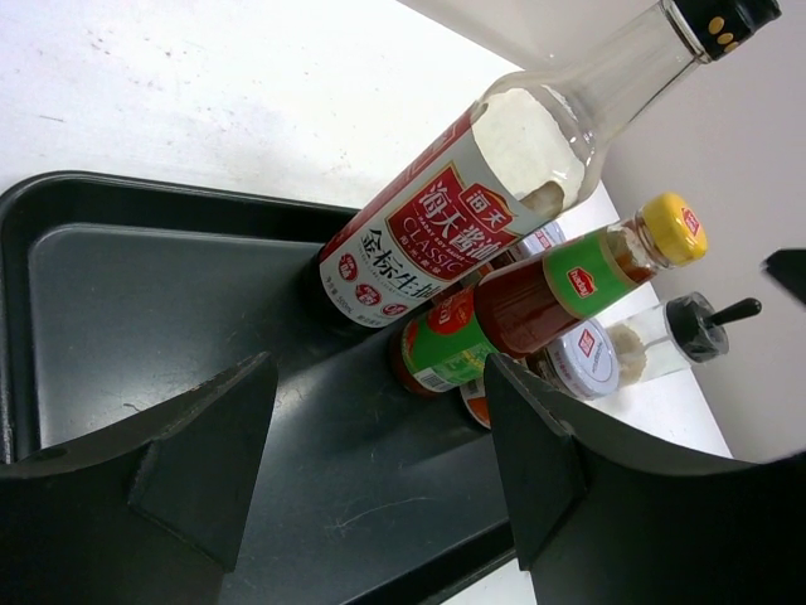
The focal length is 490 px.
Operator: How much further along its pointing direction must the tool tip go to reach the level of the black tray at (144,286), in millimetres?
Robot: Approximately 85 millimetres.
